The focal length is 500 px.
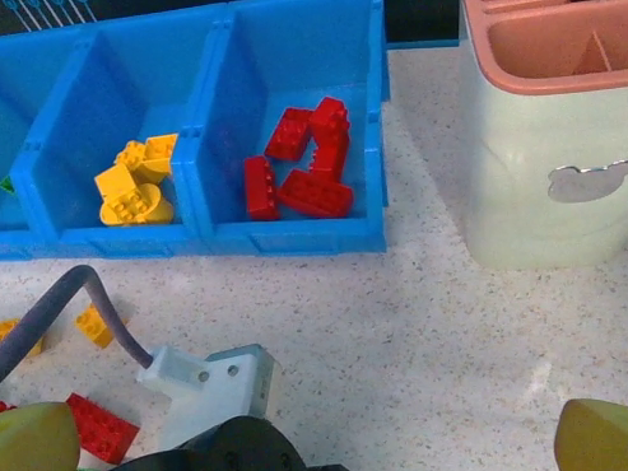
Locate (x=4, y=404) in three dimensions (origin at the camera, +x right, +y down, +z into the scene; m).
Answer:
(-0.259, 0.141, 0.408)

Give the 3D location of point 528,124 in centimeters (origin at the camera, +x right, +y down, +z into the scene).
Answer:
(11.1, -5.8, 26.0)

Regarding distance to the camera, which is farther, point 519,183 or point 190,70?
point 190,70

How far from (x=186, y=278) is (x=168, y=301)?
0.087 feet

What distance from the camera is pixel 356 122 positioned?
0.512 m

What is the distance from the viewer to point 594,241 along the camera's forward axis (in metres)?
0.360

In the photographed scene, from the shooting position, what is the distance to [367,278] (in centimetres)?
42.8

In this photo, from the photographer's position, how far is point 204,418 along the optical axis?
0.814ft

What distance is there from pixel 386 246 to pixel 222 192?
0.148 meters

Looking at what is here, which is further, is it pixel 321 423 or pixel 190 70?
pixel 190 70

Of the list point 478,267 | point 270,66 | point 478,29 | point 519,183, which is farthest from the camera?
point 270,66

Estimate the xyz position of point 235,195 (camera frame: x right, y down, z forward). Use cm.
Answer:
(-7.2, -3.7, 45.6)

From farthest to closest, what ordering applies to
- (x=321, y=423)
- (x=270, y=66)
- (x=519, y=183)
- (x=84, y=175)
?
1. (x=270, y=66)
2. (x=84, y=175)
3. (x=321, y=423)
4. (x=519, y=183)

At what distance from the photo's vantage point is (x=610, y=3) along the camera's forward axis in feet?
0.838

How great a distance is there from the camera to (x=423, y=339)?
0.392 meters

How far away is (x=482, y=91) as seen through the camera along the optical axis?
26.4 cm

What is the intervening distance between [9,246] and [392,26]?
0.472 m

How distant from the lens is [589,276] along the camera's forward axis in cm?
39.0

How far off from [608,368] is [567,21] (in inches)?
9.41

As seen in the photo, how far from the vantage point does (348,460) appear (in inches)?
14.02

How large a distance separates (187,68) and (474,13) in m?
0.360

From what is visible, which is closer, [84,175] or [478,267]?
[478,267]

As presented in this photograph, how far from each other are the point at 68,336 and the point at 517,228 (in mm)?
400
